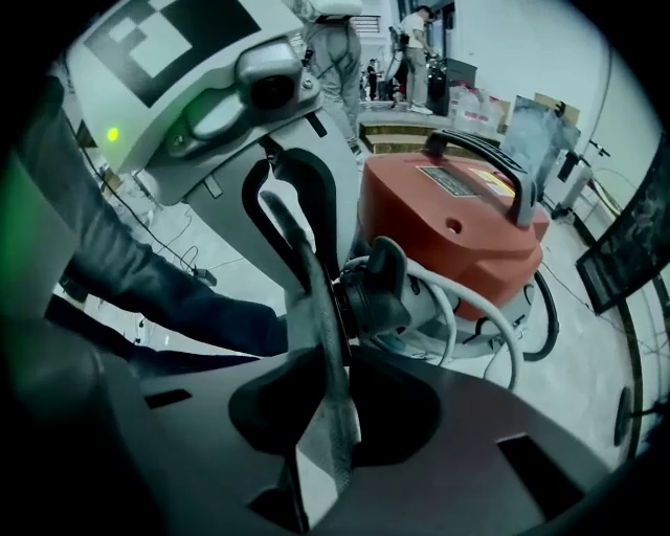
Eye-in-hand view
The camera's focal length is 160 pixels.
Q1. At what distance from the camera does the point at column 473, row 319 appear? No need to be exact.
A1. about 12 cm

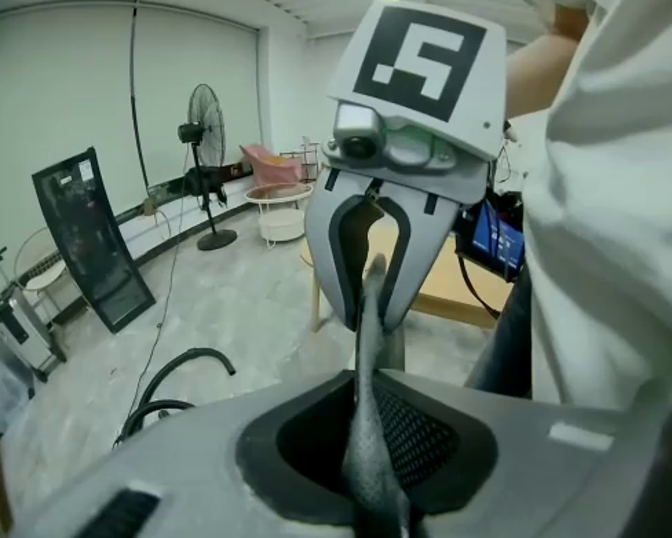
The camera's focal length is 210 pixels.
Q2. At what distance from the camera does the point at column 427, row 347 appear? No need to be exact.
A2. about 95 cm

